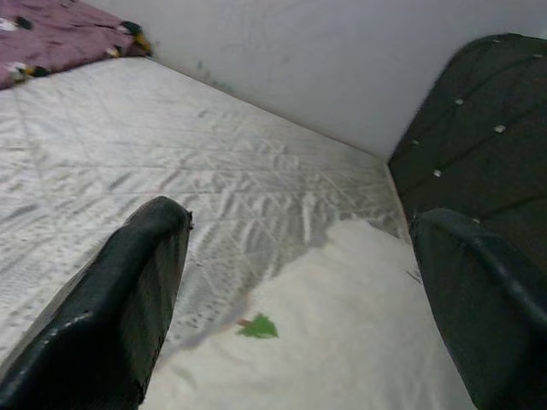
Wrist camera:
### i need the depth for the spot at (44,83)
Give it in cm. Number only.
92.5

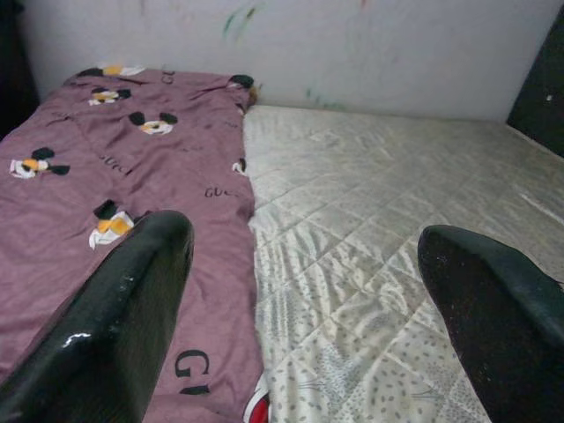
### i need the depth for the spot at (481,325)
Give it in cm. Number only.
7.4

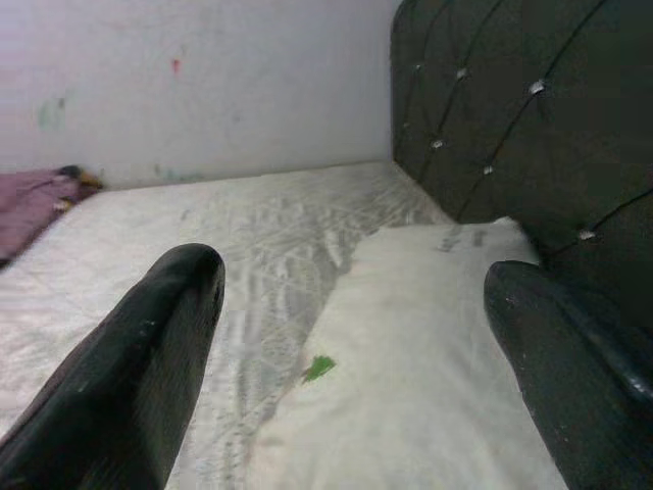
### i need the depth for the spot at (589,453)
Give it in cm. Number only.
6.8

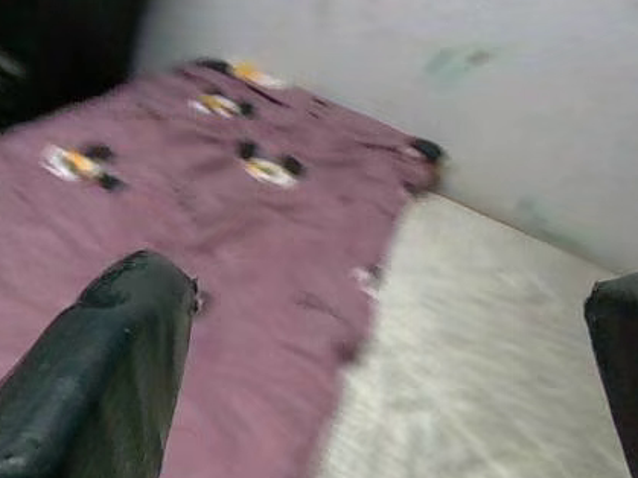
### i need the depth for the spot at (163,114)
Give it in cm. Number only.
114.8

